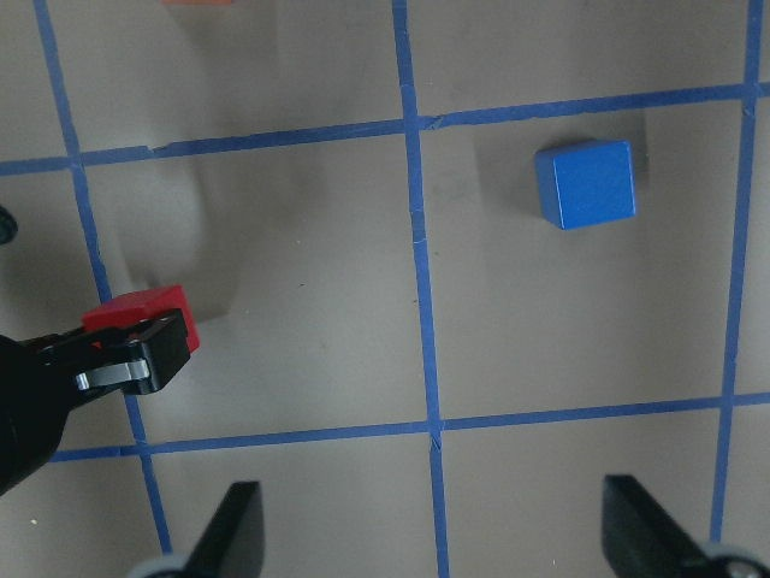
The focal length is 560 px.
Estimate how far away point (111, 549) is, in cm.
50.1
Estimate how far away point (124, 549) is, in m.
0.501
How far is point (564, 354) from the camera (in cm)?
44.5
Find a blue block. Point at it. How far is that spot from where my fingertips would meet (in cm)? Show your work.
Where the fingertips would meet: pixel (428, 490), depth ≈ 16.0 cm
Blue block: pixel (586, 177), depth ≈ 35.6 cm
Ahead = object depth − fingertip depth = 35.6 − 16.0 = 19.6 cm
Right of the fingertips ≈ 11.5 cm
Down from the fingertips ≈ -12.9 cm
Total distance = √(ahead² + right² + down²) = √(19.6² + 11.5² + (-12.9)²) = 26.1 cm
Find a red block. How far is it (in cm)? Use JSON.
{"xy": [126, 310], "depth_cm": 34.4}
